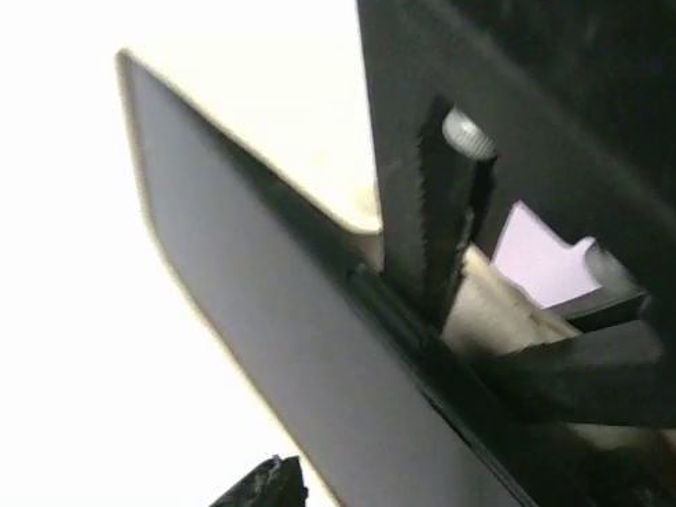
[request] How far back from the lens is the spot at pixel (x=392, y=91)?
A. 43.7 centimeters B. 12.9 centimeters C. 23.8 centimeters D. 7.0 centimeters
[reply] D.
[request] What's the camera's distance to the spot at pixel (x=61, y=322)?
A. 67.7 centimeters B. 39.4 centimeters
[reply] B.
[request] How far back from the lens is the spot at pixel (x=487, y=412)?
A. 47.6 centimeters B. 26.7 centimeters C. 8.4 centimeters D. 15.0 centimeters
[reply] C.
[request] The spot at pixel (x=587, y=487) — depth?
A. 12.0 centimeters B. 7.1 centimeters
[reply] B.
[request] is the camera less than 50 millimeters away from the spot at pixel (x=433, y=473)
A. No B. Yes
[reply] A.
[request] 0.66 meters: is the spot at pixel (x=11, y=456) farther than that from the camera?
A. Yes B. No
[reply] B.
